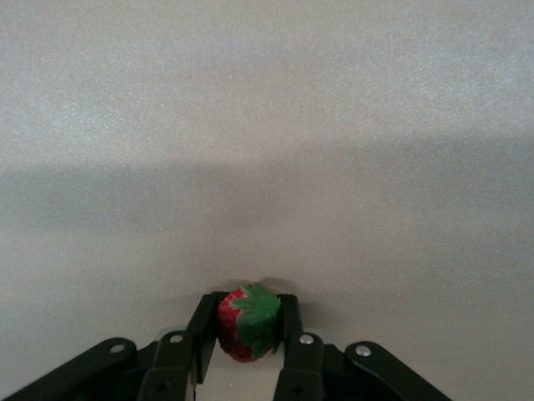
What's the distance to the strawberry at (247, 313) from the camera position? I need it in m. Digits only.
0.138

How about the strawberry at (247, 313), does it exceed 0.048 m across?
no

